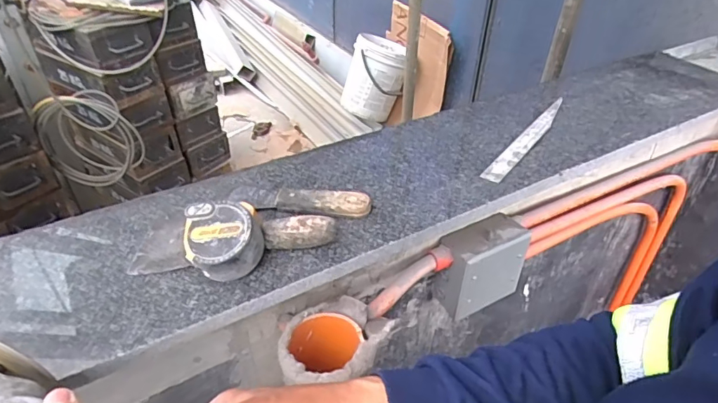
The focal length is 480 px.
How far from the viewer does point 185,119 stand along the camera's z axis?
2074 mm

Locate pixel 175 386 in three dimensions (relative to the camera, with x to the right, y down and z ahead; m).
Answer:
(-0.202, 0.205, 0.527)

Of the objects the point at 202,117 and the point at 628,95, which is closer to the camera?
the point at 628,95

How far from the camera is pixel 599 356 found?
31.0 centimetres

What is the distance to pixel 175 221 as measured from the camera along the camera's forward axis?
0.51m

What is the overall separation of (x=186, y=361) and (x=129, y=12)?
1.56m

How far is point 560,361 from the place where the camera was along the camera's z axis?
310mm

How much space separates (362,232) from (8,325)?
1.087 feet

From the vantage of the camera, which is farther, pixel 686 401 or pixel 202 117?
pixel 202 117

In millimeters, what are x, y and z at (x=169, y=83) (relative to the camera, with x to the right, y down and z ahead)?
(-780, -485, 1964)

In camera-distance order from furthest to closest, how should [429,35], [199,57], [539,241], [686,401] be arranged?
[429,35]
[199,57]
[539,241]
[686,401]

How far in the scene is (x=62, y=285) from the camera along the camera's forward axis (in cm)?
45.0

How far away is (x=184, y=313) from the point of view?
0.43 m

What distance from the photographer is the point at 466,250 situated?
622 mm

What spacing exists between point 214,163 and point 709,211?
1899 millimetres

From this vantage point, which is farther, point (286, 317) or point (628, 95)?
point (628, 95)

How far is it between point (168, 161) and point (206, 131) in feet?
0.78

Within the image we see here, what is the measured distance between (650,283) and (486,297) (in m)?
0.77

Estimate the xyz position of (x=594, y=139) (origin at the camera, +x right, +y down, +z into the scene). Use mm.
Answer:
(337, -89, 684)

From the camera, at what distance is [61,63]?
6.137 ft

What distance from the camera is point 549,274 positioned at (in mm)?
910

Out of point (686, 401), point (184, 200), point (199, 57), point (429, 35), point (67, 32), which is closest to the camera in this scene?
point (686, 401)

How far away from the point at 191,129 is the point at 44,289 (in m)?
1.77
